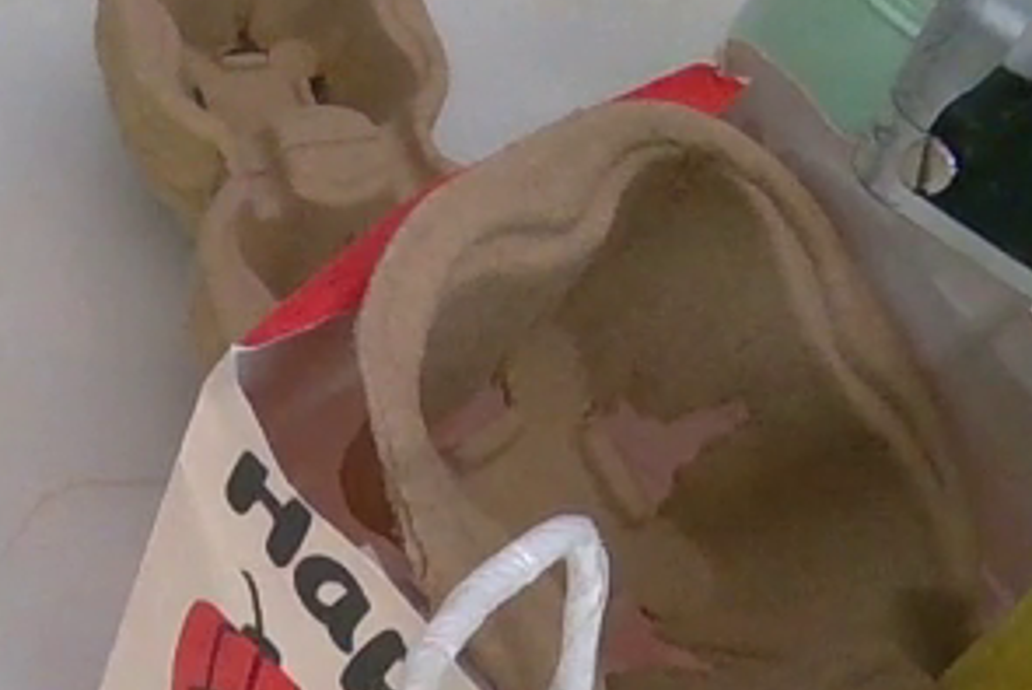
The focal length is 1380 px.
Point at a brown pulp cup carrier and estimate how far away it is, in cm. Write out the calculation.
Position in the image: (274, 64)
Opposite edges: (135, 153), (437, 42)
Span in the image = √((437 − 135)² + (153 − 42)²) = 322 px
Real span ≈ 10.8 cm
Distance = focal length × real span / span in the image = 1380 × 10.8 / 322 = 46.3 cm
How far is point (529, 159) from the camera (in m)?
0.194
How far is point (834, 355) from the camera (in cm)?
22.4
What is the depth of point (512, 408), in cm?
25.0
